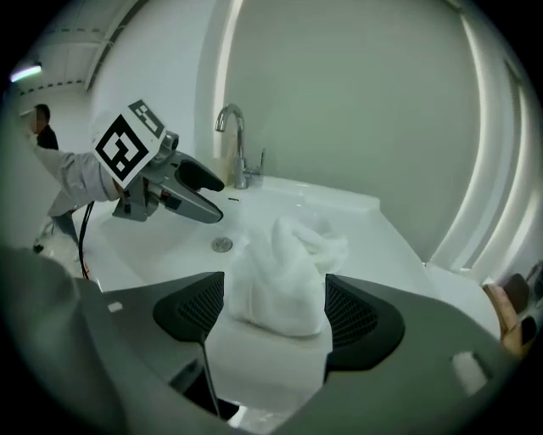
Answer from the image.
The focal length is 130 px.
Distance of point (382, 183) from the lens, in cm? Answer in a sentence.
Looking through the camera, point (382, 183) is about 47.2 centimeters away.
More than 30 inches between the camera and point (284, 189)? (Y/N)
N
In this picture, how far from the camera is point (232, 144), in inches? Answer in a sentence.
Seen from the camera, point (232, 144) lies at a depth of 15.7 inches.
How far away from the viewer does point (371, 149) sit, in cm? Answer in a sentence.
From the lens, point (371, 149) is about 42.9 centimeters away.
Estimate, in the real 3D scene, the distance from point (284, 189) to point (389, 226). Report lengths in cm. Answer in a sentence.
distance from point (284, 189) to point (389, 226) is roughly 35.4 centimeters
